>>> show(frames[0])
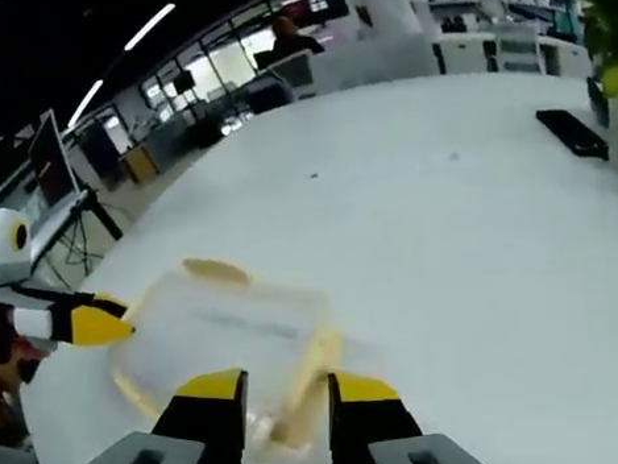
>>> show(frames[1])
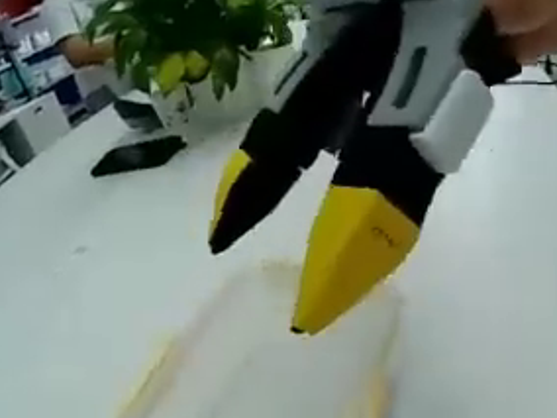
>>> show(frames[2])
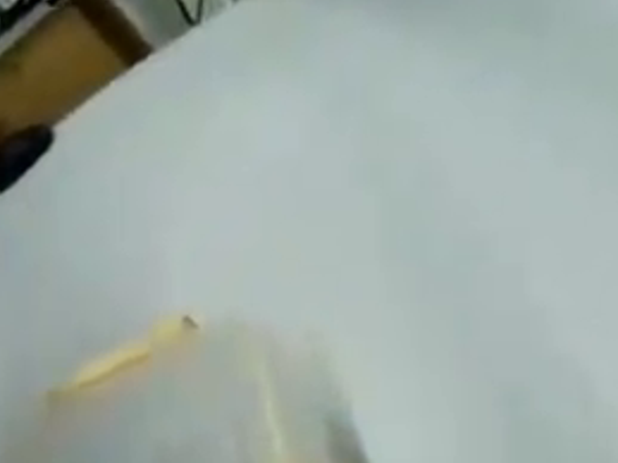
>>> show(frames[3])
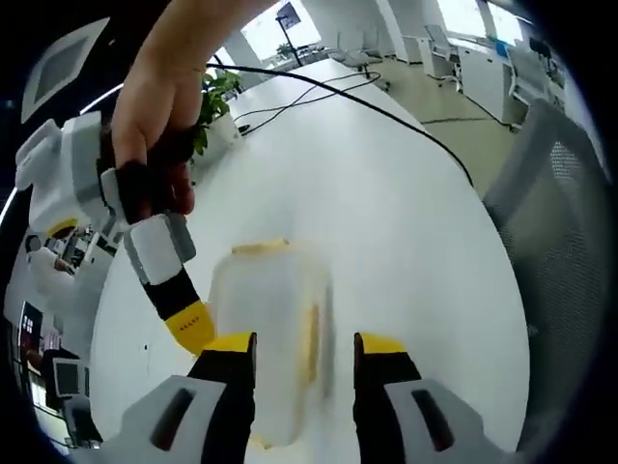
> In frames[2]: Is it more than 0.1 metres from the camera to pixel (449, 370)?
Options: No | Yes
Yes
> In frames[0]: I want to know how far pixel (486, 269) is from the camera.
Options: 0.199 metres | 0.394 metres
0.199 metres
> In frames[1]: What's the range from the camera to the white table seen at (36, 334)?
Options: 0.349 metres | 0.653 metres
0.349 metres
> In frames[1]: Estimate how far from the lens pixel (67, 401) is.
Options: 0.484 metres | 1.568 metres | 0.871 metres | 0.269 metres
0.269 metres
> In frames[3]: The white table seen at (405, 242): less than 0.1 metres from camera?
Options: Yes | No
No
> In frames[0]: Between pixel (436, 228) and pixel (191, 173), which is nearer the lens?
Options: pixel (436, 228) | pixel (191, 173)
pixel (436, 228)
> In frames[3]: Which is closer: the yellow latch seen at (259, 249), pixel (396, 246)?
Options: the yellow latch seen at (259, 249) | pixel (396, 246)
pixel (396, 246)
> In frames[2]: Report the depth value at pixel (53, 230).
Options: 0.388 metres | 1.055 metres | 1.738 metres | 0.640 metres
0.388 metres
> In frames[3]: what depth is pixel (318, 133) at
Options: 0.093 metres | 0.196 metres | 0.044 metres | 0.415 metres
0.415 metres
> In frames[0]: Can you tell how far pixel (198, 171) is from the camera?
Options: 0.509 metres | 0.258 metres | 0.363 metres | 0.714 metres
0.714 metres
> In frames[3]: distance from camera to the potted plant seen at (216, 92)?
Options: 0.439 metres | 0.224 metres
0.439 metres
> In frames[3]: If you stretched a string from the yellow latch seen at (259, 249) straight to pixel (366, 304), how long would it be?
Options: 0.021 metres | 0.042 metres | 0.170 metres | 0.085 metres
0.170 metres
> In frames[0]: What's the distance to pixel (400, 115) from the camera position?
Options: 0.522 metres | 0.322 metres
0.522 metres
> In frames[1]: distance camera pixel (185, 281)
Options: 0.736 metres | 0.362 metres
0.362 metres
